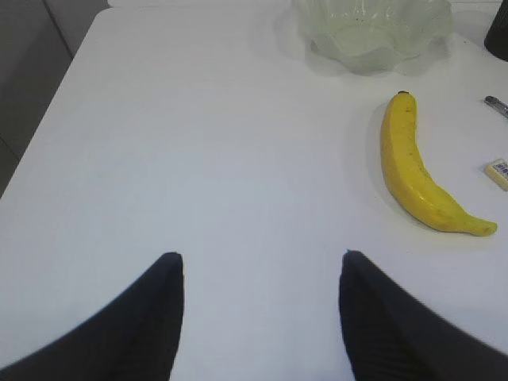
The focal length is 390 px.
gripper pushed 100 millimetres where it points... still short of the eraser? Reply YES or NO. -> YES
gripper pushed 110 millimetres where it points... still short of the banana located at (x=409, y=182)? Reply YES or NO. -> YES
What side-to-side motion aligns the claw with the banana in millimeters? Roughly is fine. -> 146 millimetres right
